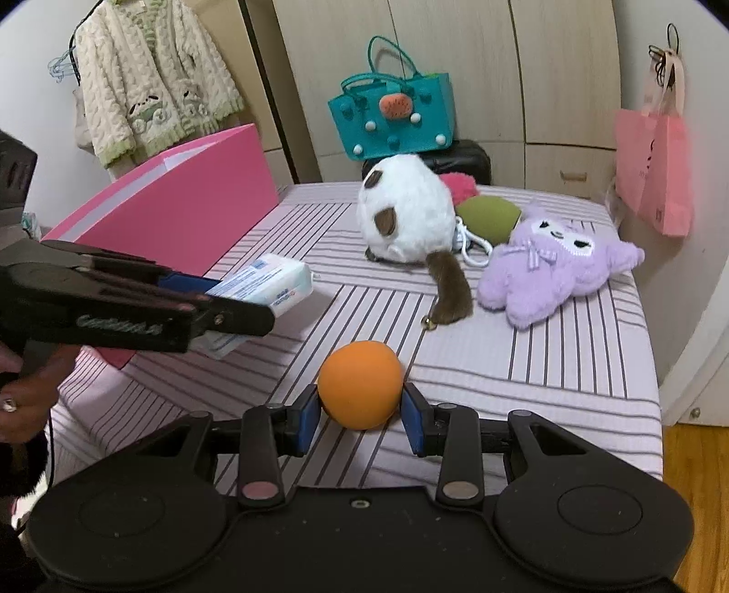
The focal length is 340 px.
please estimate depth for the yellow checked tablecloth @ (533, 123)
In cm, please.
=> no yellow checked tablecloth visible
Locate an orange ball and estimate the distance from the camera (cm).
=> (360, 384), 13.1 cm
Where in the image do you see the striped bed, and how far from the camera (in cm)?
=> (501, 365), 17.0 cm
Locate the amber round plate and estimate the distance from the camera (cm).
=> not in frame
